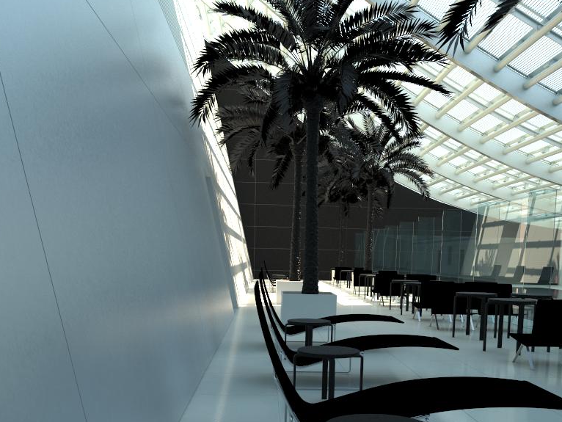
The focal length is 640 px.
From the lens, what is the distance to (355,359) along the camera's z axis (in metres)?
8.20

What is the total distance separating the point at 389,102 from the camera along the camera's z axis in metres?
13.5

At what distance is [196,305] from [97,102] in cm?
346

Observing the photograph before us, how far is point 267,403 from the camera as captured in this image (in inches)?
220

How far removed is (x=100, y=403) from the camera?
120 inches

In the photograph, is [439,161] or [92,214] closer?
[92,214]

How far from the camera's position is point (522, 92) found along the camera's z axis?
18545 millimetres

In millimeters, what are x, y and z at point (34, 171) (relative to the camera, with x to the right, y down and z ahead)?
(-1103, -170, 2976)

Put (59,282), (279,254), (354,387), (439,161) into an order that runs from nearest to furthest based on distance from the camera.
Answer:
(59,282) < (354,387) < (439,161) < (279,254)

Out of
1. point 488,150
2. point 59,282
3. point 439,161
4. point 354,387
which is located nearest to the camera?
point 59,282

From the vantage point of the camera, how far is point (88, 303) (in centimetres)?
327

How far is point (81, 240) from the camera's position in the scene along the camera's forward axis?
11.3 feet

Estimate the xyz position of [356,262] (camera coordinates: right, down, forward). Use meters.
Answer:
(4.07, 2.73, 34.37)

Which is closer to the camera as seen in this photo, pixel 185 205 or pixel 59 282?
pixel 59 282

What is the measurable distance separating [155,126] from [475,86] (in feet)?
48.6

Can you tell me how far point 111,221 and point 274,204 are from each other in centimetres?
3277

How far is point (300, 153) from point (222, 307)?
7.70 metres

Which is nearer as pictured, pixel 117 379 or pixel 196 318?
pixel 117 379

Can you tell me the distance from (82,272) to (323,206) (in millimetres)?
33922

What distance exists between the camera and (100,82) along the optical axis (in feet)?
16.5

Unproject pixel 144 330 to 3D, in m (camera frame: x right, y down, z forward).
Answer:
(-0.96, 0.83, 4.44)

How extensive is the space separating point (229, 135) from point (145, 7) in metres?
9.36

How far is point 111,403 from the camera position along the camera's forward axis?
10.5 ft
